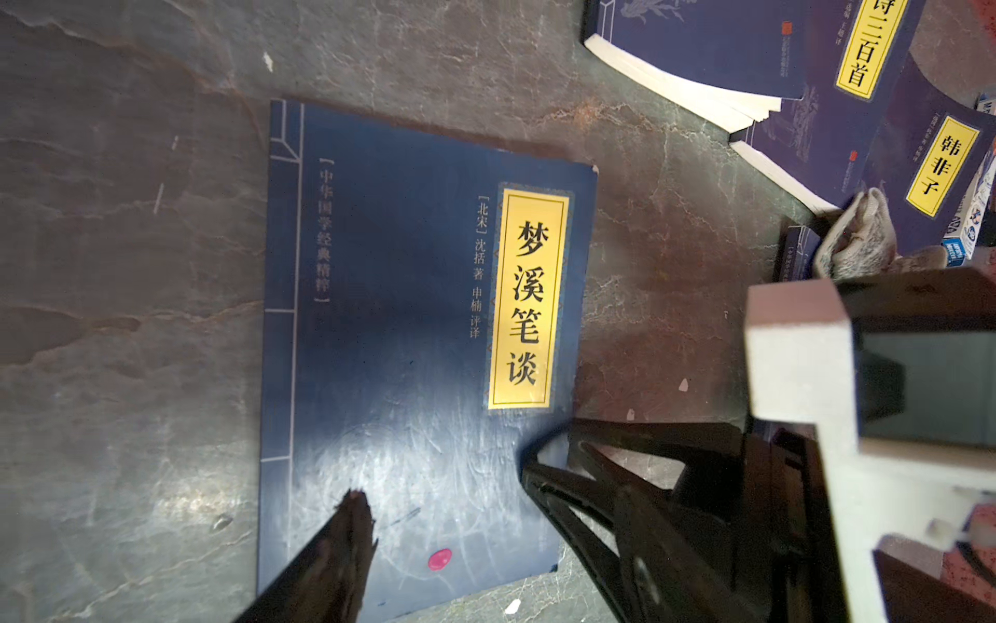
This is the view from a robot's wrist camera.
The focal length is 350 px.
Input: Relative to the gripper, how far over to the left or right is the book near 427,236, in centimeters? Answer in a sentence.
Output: It's 2.8 centimetres to the left.
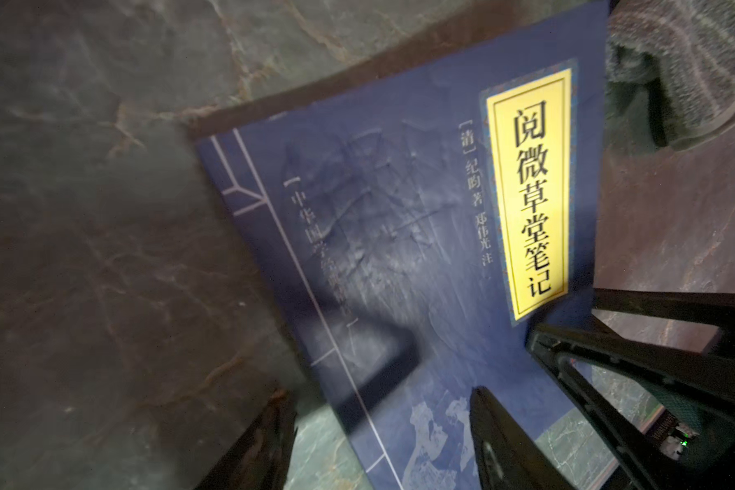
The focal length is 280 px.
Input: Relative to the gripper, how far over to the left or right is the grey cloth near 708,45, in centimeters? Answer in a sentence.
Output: It's 15.3 centimetres to the right.
